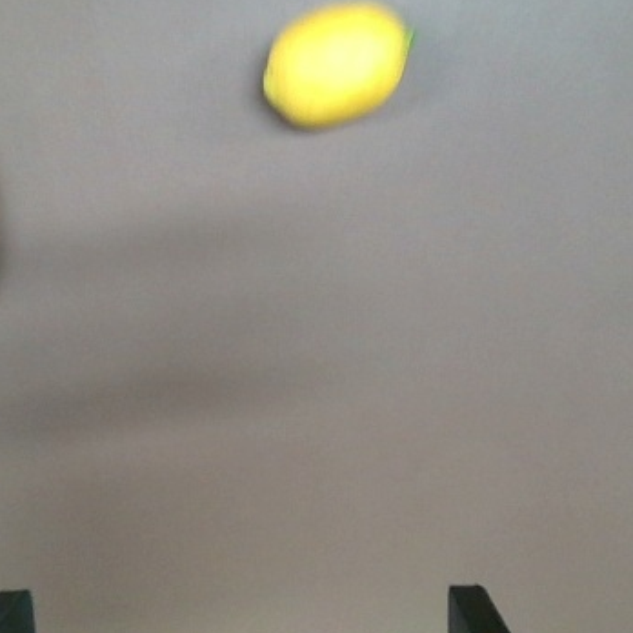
* **longest extent of the lemon:** 9.2cm
* **required jaw opening for the lemon:** 6.3cm
* **the lemon distance from lens:** 39.0cm
